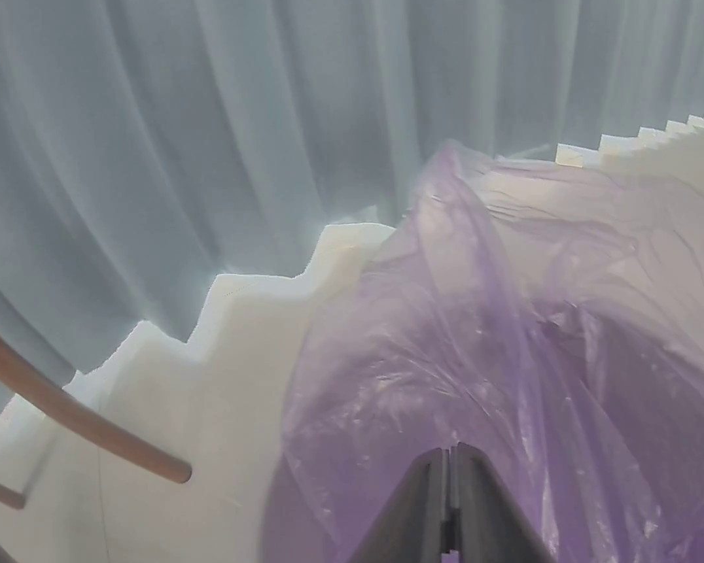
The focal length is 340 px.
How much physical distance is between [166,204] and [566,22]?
0.708 m

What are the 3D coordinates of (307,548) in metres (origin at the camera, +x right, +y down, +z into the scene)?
(-0.058, 0.263, 0.294)

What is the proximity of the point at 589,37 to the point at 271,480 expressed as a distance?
948 mm

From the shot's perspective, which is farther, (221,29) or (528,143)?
(528,143)

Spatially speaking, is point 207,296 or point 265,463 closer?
point 265,463

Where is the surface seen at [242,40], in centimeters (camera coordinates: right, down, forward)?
(-13.9, -26.9, 34.3)

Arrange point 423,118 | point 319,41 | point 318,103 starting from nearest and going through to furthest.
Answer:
point 319,41 → point 318,103 → point 423,118

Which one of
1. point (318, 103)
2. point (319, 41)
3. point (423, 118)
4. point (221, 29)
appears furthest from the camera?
point (423, 118)

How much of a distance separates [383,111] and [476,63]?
0.563 ft

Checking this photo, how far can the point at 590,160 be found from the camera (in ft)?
2.237

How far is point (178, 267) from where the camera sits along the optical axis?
0.488 m

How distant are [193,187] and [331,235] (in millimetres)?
244

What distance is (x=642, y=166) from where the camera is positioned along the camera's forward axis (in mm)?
629

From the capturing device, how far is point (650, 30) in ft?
1.650

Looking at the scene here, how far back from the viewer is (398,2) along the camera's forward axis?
37.4 centimetres

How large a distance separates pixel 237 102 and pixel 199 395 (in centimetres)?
37.2

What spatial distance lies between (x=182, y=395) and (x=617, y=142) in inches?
45.62

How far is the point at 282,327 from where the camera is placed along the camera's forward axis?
1.672 ft

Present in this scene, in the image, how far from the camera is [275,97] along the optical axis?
0.415 m

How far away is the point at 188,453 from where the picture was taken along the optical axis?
1.294ft

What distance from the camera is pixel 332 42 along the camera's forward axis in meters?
0.385

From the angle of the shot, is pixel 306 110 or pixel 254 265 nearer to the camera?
pixel 306 110

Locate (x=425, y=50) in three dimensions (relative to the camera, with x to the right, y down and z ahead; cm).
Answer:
(9.3, -34.7, 43.9)
